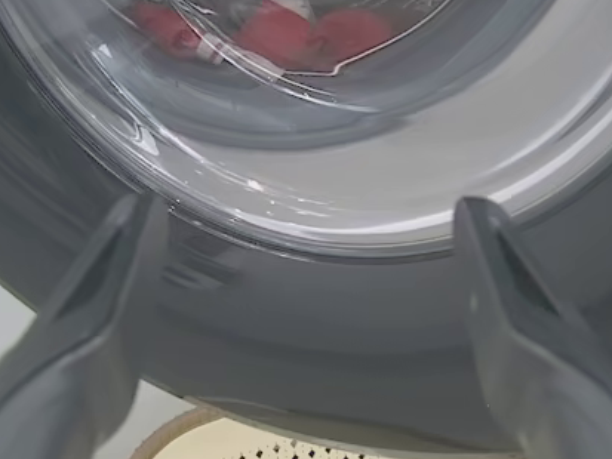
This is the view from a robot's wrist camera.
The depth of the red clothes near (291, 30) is 41.8 centimeters.
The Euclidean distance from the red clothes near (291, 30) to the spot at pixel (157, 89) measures 9.4 centimeters.
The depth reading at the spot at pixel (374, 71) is 40.5 centimeters.
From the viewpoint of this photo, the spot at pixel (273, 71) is 41.9 centimeters away.
